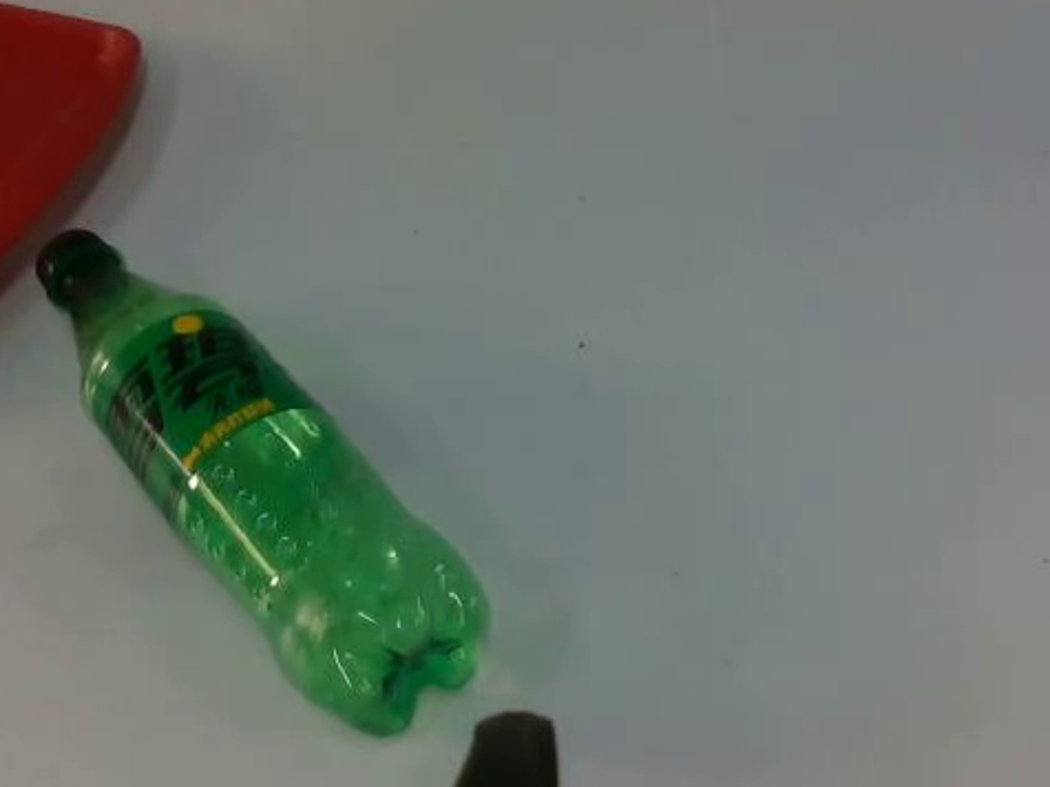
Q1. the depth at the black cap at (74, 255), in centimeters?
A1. about 52 cm

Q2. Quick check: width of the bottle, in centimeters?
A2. about 6 cm

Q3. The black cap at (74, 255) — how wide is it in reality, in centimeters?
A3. about 3 cm

